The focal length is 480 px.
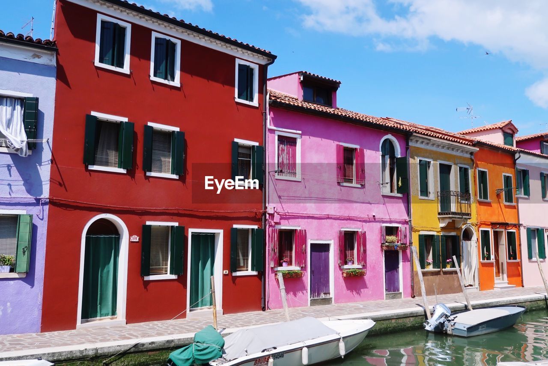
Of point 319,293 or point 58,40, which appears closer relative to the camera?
point 58,40

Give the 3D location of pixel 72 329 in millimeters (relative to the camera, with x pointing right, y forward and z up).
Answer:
(-4758, 11344, -3471)

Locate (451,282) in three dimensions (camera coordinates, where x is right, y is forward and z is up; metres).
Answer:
(7.69, 20.77, -4.31)

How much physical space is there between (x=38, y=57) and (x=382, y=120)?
45.3 ft

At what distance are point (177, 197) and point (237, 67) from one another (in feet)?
15.4

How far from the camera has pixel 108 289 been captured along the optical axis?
12320 millimetres

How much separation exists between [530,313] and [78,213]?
17.8 meters

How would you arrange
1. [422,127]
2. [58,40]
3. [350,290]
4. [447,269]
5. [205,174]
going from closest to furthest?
[58,40], [205,174], [350,290], [447,269], [422,127]

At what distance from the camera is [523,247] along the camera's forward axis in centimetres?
2481

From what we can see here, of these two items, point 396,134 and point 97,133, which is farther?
point 396,134

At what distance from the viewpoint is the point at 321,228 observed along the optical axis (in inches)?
664

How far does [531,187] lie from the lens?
26.1m

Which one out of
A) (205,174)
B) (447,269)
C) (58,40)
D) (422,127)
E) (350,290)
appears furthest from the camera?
(422,127)

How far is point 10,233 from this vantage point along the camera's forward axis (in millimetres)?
10953

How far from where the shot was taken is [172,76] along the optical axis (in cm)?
1377

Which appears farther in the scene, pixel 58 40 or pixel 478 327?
pixel 478 327

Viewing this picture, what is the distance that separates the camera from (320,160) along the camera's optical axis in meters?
17.1

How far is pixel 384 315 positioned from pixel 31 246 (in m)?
9.90

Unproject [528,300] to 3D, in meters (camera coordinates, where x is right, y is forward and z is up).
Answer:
(10.45, 19.67, -4.81)

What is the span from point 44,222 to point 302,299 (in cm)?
840

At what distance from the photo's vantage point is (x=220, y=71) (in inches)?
580

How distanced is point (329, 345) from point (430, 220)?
10.9 m

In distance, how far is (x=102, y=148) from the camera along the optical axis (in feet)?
40.9
